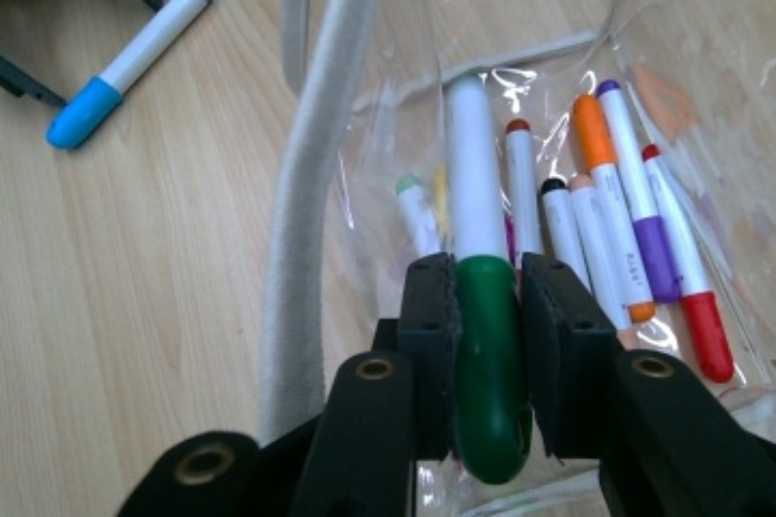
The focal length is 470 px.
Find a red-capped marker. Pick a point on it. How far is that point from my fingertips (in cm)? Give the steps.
Where the fingertips would meet: at (482, 286), depth: about 11.2 cm
Red-capped marker: at (699, 298), depth: about 24.8 cm
Forward = object depth - fingertip depth = 24.8 - 11.2 = 13.6 cm
Right of the fingertips: about 12.6 cm
Down from the fingertips: about 1.4 cm
Distance = sqrt(forward^2 + right^2 + down^2) = sqrt(13.6^2 + 12.6^2 + 1.4^2) = 18.6 cm
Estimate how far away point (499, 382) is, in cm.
9.3
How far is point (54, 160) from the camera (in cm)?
27.8
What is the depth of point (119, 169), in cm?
27.7
